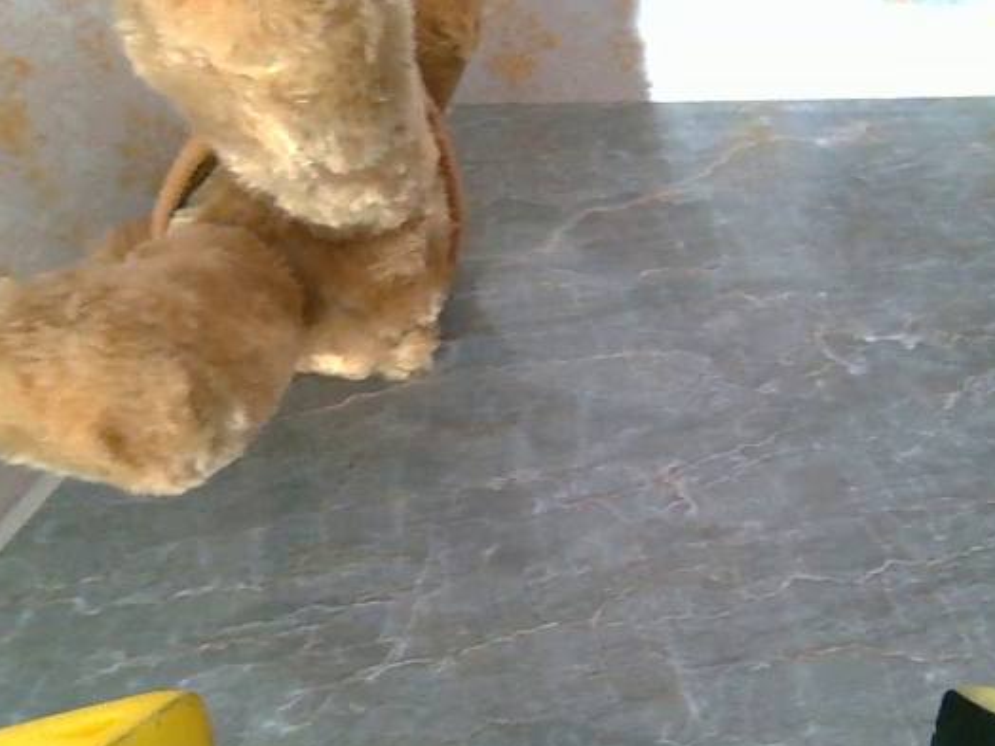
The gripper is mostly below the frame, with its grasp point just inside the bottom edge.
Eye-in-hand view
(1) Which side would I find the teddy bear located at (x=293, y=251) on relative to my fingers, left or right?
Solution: left
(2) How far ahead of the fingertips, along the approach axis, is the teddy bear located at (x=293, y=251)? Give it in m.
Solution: 0.176
